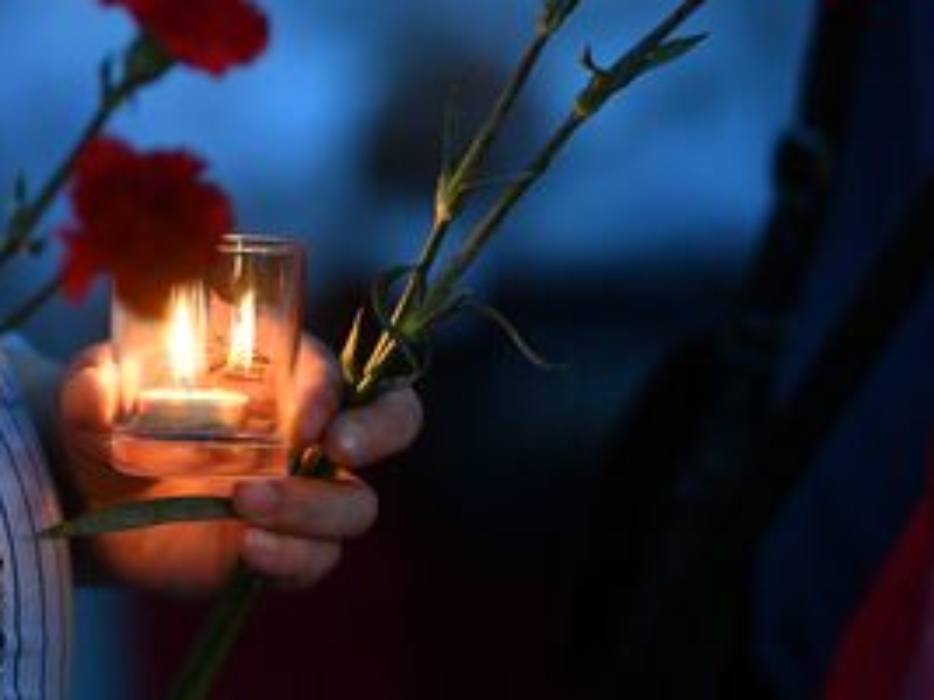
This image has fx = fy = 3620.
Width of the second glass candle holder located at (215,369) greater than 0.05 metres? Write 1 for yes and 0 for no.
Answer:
1
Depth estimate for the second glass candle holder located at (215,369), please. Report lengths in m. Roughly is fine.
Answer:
1.3
